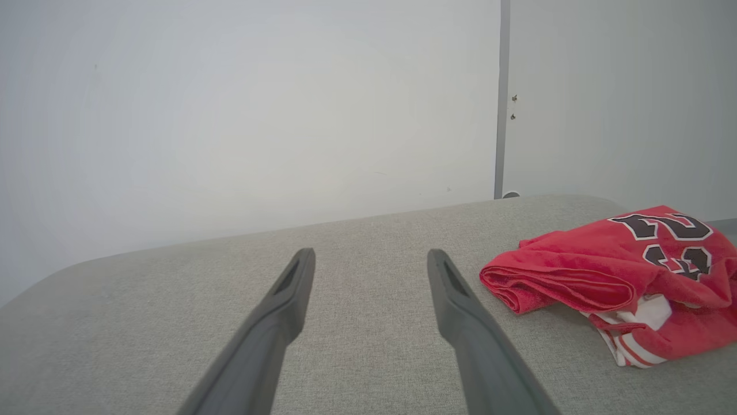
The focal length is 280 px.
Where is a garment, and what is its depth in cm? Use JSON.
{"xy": [622, 271], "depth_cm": 21.3}
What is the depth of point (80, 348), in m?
0.314
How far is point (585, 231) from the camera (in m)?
0.276
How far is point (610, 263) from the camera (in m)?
0.221
